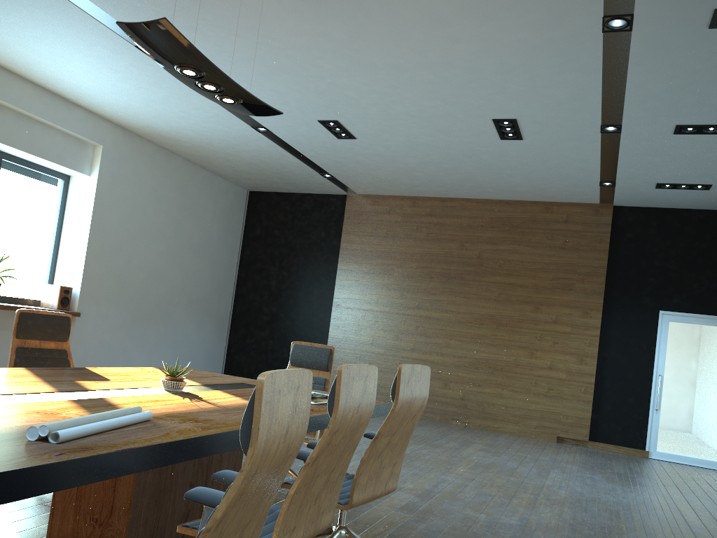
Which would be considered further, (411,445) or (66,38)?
(411,445)

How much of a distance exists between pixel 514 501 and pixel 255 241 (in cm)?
779

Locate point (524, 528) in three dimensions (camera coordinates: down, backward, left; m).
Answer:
(1.67, -4.50, -1.21)

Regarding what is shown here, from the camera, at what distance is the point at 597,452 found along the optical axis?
890cm

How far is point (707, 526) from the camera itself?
209 inches

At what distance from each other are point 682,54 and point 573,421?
5.93 metres

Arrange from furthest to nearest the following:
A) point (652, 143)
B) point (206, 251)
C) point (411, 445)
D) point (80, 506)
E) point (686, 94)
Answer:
point (206, 251) → point (411, 445) → point (652, 143) → point (686, 94) → point (80, 506)

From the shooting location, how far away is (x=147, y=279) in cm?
958

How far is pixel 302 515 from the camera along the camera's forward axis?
237 cm

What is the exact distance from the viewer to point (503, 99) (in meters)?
6.10

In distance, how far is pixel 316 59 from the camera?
18.9ft

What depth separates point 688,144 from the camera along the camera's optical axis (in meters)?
6.66

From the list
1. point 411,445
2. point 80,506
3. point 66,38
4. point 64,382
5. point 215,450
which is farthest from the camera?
point 411,445

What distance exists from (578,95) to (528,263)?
4.31 metres

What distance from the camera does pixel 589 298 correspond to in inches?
372

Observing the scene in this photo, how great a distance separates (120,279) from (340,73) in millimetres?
4880

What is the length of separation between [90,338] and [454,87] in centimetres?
594

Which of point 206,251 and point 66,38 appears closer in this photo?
point 66,38

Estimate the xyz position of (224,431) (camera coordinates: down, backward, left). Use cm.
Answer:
(52, -241, 52)

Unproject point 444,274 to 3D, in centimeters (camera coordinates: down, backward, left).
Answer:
(-38, -1031, -144)

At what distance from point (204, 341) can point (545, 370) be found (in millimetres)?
5876

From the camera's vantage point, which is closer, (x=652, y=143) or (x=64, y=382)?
(x=64, y=382)

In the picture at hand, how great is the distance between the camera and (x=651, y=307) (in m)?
9.23
